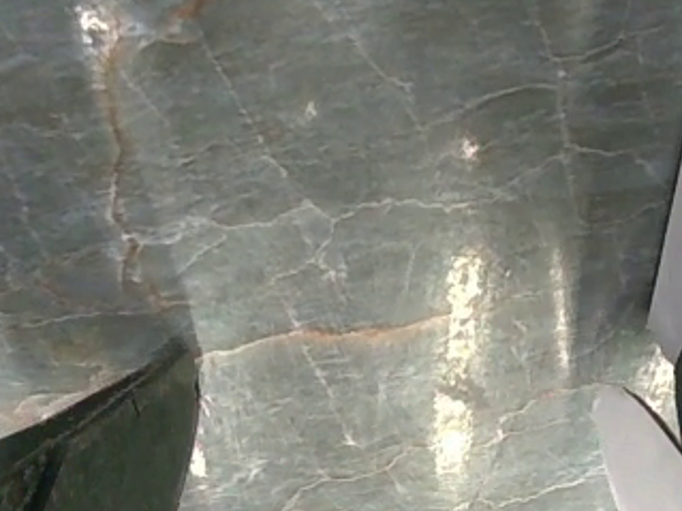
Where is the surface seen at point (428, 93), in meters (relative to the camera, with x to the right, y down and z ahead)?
(0.014, -0.025, 0.128)

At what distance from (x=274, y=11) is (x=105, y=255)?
0.161ft

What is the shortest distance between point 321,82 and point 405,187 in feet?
0.08

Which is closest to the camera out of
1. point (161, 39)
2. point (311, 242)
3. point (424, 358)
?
point (161, 39)

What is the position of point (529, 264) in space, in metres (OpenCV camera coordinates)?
(0.035, 0.002, 0.152)

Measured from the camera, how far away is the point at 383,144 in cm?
13.3

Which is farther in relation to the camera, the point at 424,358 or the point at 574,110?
the point at 424,358

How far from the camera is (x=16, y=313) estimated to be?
14.4 cm

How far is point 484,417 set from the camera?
0.586 feet

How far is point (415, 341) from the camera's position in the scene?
0.527 ft

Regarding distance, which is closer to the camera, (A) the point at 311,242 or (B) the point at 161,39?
(B) the point at 161,39

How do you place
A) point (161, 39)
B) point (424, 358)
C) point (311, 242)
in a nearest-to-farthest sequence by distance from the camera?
point (161, 39), point (311, 242), point (424, 358)

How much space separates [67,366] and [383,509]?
0.08 metres

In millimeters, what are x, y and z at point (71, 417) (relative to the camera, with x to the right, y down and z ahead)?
(-35, 21, 115)

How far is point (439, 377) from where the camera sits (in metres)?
0.17

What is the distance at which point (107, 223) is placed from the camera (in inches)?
5.34

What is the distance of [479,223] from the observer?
145 mm

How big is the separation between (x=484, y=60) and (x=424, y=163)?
19mm

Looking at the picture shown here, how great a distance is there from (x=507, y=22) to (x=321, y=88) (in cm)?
2.9

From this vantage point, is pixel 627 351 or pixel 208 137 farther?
pixel 627 351

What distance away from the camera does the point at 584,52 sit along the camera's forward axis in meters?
0.13

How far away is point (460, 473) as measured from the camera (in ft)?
0.62

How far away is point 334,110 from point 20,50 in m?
0.04
